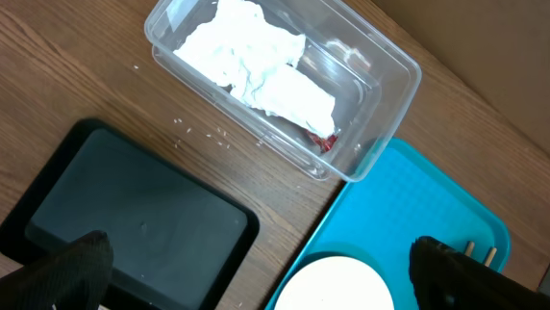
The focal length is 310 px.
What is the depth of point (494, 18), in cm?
41.5
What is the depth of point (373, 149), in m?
0.404
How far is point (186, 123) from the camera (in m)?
0.446
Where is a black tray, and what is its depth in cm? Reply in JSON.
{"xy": [106, 188], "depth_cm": 41.5}
